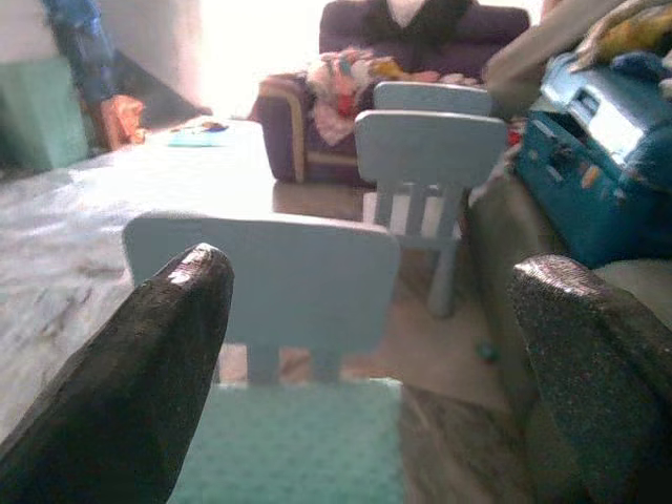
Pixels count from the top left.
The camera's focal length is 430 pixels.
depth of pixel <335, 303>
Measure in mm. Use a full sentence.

Relative to the camera, pixel <335, 303> sits at a depth of 589 mm.

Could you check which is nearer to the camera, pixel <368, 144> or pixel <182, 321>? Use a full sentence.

Of pixel <368, 144> and pixel <182, 321>, the one in front from the camera's view is pixel <182, 321>.

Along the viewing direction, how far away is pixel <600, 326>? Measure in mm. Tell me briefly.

The camera depth at pixel <600, 326> is 70 mm.

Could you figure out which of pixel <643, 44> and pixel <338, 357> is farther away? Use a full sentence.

Measured from the camera, the farther of pixel <643, 44> and pixel <338, 357> is pixel <643, 44>.

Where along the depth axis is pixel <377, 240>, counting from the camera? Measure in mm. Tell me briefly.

By my estimate, pixel <377, 240> is 555 mm from the camera.

